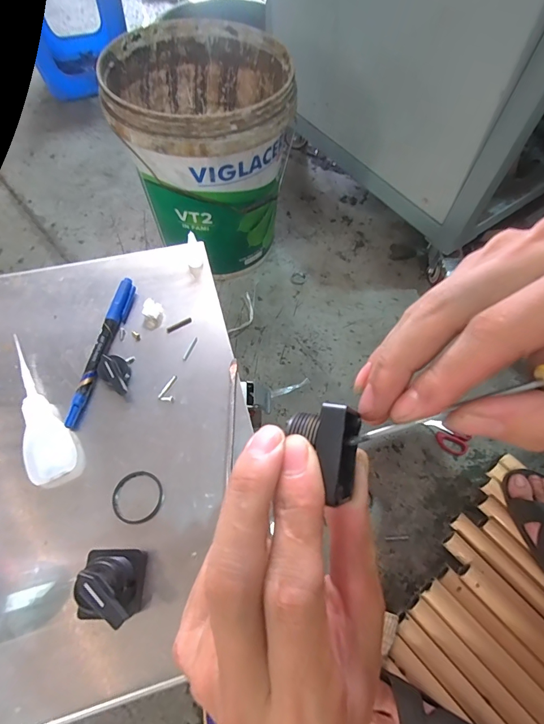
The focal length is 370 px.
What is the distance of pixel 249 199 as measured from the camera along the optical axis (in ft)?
2.168

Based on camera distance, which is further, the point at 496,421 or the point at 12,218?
the point at 12,218

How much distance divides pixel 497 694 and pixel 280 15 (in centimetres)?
114.8

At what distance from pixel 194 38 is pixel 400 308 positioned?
2.113ft

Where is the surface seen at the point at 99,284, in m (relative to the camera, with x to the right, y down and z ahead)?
(-0.159, -0.071, 0.345)

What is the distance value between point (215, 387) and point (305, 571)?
0.204 m

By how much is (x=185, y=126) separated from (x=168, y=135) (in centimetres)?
2.8

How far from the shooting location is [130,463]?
27.2cm

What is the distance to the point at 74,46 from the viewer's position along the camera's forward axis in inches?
51.37

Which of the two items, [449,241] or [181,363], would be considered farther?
[449,241]

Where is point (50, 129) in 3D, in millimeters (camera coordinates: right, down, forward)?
(-658, -694, 1109)

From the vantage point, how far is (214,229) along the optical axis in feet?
2.283

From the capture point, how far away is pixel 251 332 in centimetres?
76.0

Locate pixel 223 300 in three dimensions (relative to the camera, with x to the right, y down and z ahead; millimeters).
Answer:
(-103, -131, 793)

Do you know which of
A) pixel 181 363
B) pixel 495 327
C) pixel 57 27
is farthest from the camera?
pixel 57 27

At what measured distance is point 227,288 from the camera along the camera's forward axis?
2.658 feet

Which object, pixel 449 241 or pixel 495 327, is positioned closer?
pixel 495 327

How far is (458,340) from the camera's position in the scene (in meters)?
0.133

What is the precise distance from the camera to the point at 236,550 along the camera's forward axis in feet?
0.364

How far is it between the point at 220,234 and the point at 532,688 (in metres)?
0.819

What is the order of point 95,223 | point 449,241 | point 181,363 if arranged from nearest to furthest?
point 181,363 < point 449,241 < point 95,223

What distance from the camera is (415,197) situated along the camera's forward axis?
734 mm

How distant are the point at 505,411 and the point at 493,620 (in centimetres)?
56.1
